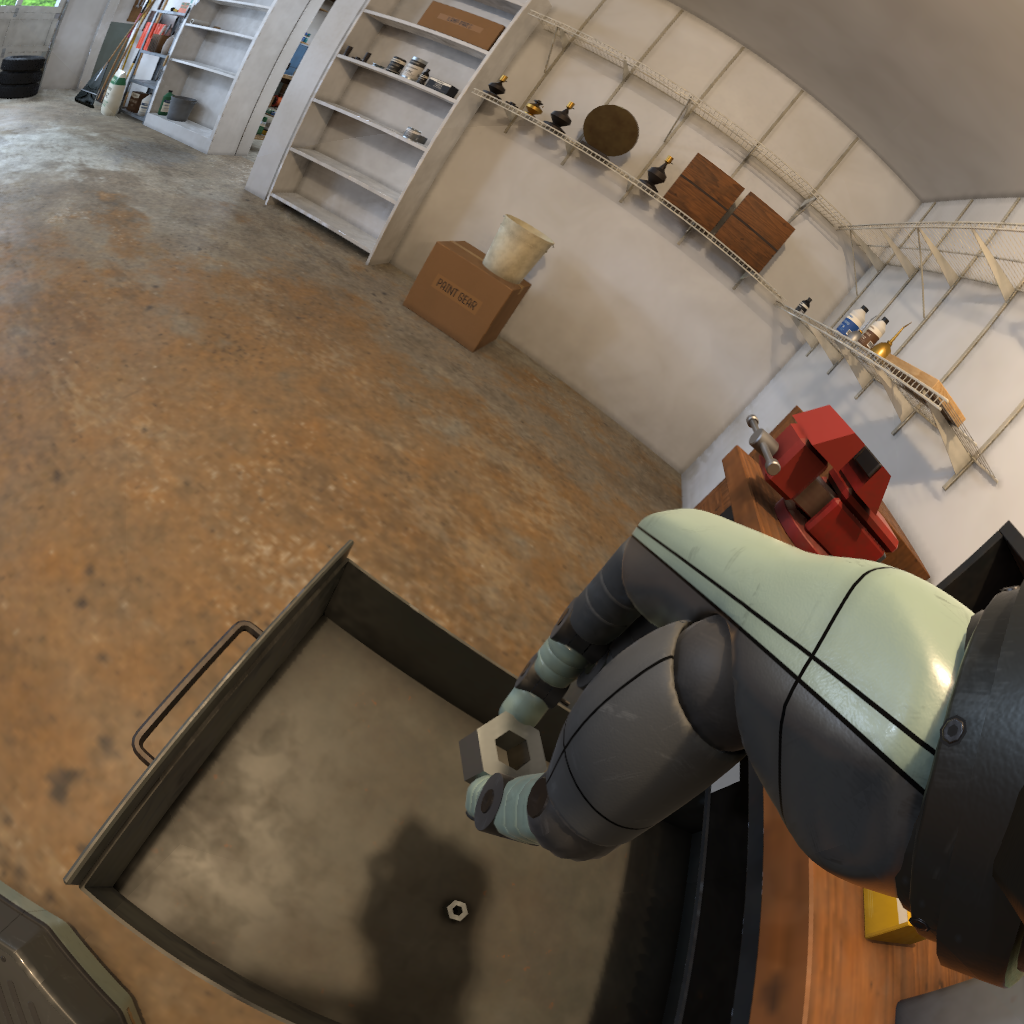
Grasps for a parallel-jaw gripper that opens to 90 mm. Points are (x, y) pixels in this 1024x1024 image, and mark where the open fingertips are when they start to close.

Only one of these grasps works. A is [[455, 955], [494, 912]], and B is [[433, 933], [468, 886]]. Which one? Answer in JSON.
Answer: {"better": "B", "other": "misses"}

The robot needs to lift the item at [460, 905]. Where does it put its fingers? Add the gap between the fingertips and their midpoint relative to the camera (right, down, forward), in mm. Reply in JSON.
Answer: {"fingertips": [[452, 888], [453, 932]], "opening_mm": 44, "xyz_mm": [-52, 351, 331]}

